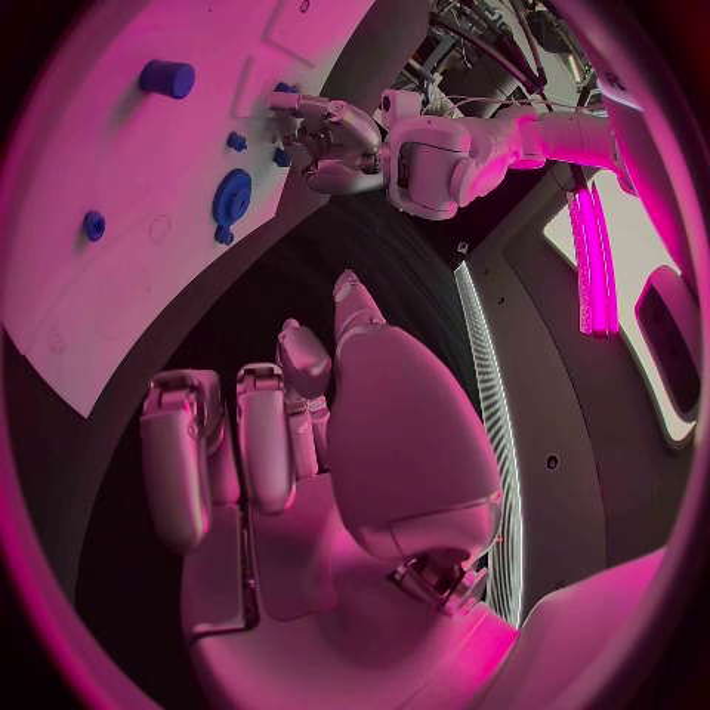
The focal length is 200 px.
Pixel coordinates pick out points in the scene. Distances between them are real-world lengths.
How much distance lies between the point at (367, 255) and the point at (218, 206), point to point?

It comes to 115.1 cm.

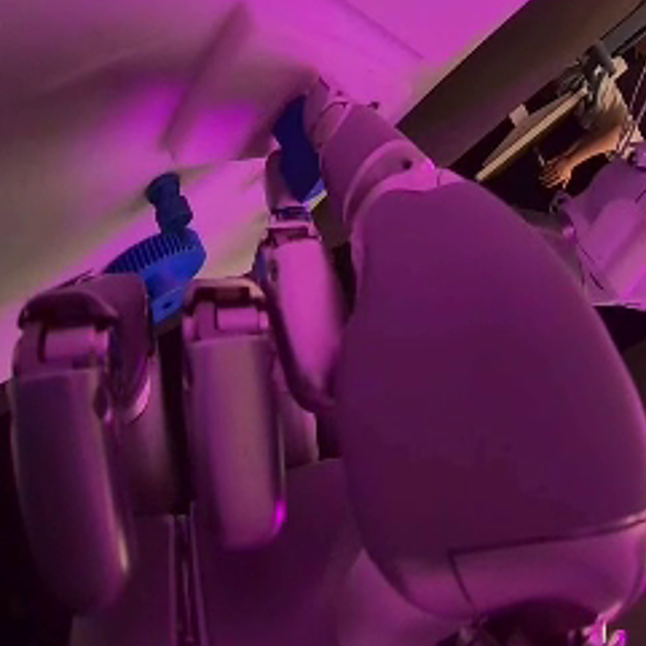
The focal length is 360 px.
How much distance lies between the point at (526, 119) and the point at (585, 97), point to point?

It comes to 26.6 cm.

